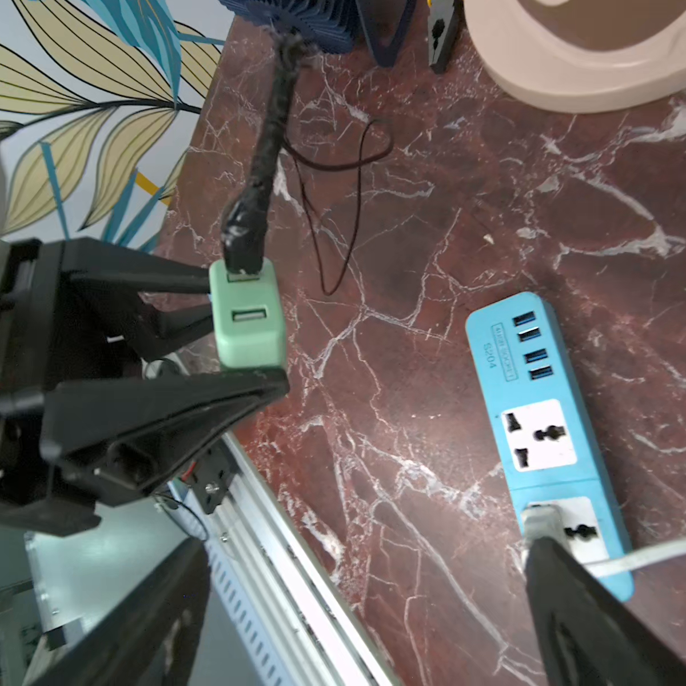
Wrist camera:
Operator: Is the light-blue power strip within a 400 mm straight-line reach from the fingertips of the gripper?
A) No
B) Yes
Robot: B)
Operator: To keep away from the pale green adapter, should the gripper head left or head right?
A) left
B) right
Robot: B)
Operator: Looking at the pale green adapter, would the light-blue power strip have to come closer to the camera or go farther from it to end up there?
A) farther
B) closer
Robot: B)
Operator: The light-blue power strip is the goal: which vertical direction on screen gets the pale green adapter there?
A) down
B) up
Robot: A)
